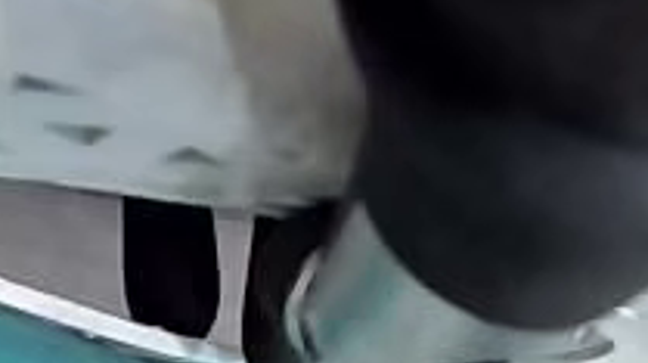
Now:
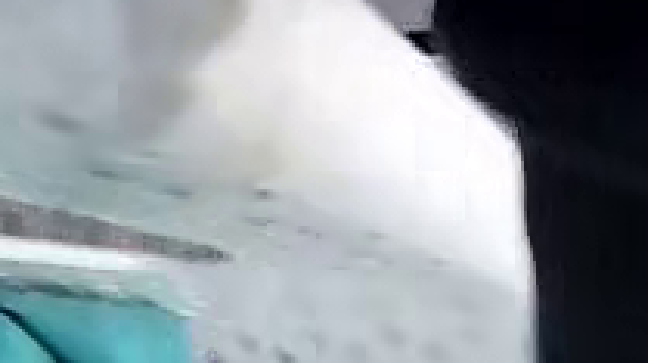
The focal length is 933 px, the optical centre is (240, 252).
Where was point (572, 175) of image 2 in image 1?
on the gripper
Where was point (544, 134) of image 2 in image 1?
on the gripper
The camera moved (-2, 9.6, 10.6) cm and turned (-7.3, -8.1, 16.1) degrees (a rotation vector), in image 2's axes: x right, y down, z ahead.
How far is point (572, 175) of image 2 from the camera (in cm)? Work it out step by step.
In image 1: it moves with the camera, so can't triangulate
Estimated depth ≈ 6.2 cm
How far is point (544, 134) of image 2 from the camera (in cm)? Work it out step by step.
In image 1: it moves with the camera, so can't triangulate
Estimated depth ≈ 6.0 cm
